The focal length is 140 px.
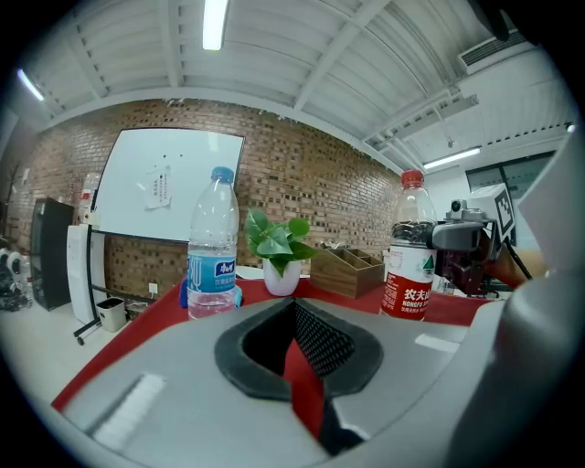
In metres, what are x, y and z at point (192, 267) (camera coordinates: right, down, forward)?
(-0.129, 0.044, 0.151)

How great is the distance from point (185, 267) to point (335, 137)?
103.74 inches

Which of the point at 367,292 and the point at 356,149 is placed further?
the point at 356,149

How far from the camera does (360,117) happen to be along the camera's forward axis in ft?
5.813

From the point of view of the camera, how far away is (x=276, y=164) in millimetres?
1471

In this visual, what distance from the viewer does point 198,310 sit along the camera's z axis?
146mm

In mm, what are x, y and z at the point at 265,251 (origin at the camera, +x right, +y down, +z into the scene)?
(-59, 40, 286)

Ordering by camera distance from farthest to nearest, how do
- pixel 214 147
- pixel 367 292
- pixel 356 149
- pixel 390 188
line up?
pixel 390 188, pixel 356 149, pixel 214 147, pixel 367 292

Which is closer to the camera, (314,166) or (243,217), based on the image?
(243,217)

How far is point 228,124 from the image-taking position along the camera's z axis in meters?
1.257

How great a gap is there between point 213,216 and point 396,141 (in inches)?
133.07

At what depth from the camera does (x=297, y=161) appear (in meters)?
1.587

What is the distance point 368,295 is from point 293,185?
1.426 meters

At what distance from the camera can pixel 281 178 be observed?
58.50 inches

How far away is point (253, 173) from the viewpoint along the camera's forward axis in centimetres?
135.7

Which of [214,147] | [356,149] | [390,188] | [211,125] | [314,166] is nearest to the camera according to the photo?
[214,147]

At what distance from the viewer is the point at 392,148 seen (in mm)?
2297

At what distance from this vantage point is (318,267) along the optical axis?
16.04 inches

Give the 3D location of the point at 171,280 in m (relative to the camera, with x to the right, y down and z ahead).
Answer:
(-1.110, 0.431, 0.977)

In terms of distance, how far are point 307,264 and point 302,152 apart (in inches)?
55.69

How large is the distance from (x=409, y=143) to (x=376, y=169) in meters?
1.062

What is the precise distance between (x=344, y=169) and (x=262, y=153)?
4.030 ft
